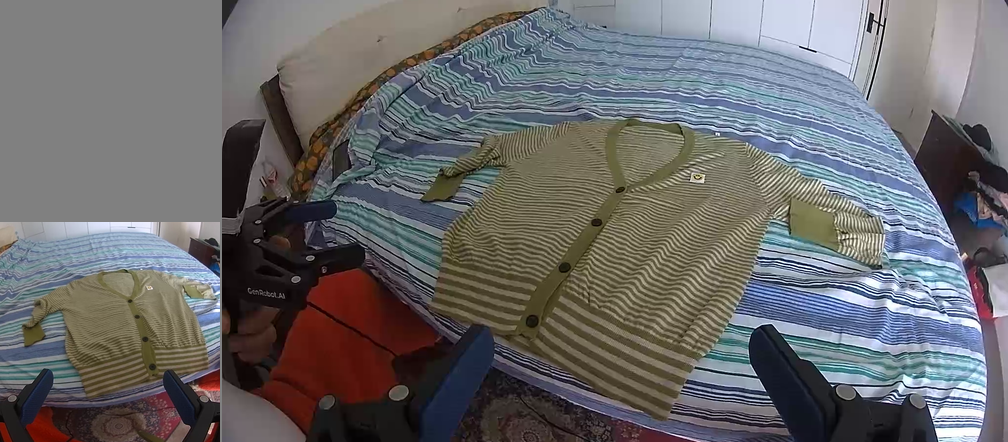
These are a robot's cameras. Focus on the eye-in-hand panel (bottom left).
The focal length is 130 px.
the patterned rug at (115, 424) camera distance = 57 centimeters
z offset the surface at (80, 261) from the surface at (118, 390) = 45 centimeters
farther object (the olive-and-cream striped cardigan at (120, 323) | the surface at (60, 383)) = The olive-and-cream striped cardigan at (120, 323)
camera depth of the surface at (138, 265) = 63 centimeters
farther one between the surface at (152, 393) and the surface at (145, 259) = The surface at (145, 259)
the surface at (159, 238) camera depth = 118 centimeters
